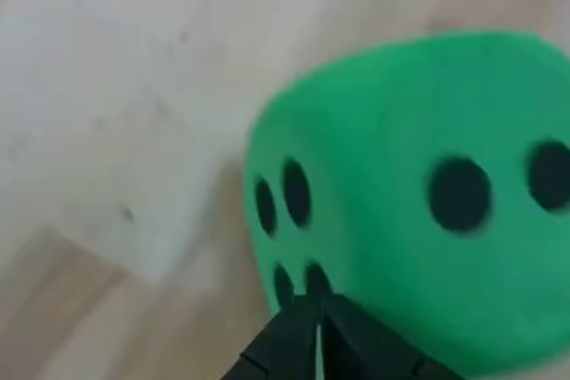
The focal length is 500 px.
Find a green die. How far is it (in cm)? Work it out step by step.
Location: (442, 199)
Opposite edges: (410, 43), (473, 374)
Size in pixels = sqrt((473 - 410)**2 + (374 - 43)**2) = 337 px
Actual size ~ 7.3 cm
Depth = focal length * actual size / size in pixels = 500 * 7.3 / 337 = 10.8 cm
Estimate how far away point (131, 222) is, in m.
0.161
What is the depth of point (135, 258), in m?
0.160
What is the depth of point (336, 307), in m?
0.097
